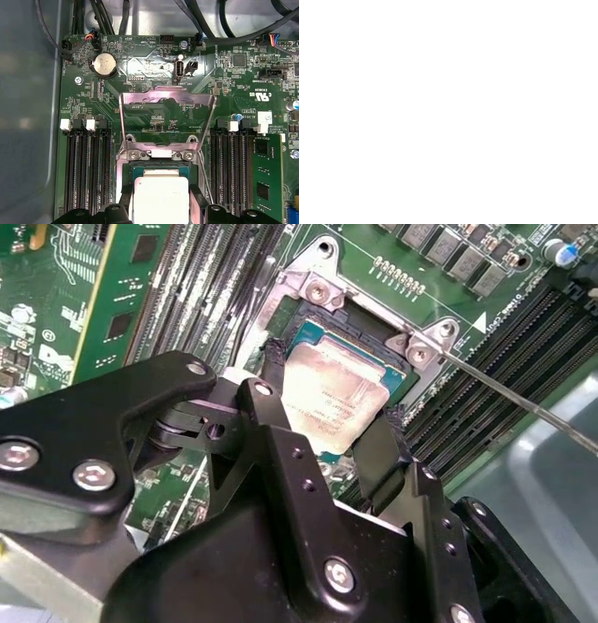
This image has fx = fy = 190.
Prompt: Which of the point at column 150, row 209 and the point at column 158, row 104 is at the front, depth-wise?
Response: point at column 150, row 209

Prompt: distance camera the point at column 276, row 204
(Unit: millimetres) A rough figure will do. Number only.
Response: 137

Prompt: Depth-wise, the point at column 276, row 109 or the point at column 13, row 4: which comes first?
Response: point at column 13, row 4

Prompt: How far away does the point at column 81, row 177 sit from the point where this was shot in millimetres? A rough figure will do. Number only.
Response: 163

Prompt: How far would I have to move to get from the point at column 276, row 109 to the point at column 289, row 153 in a straight line in millimetres? A rough figure will do. Number only.
Response: 40

Prompt: How much distance separates the camera from the point at column 289, row 153 in millimetres? A rough figure will do. Number only.
Response: 170

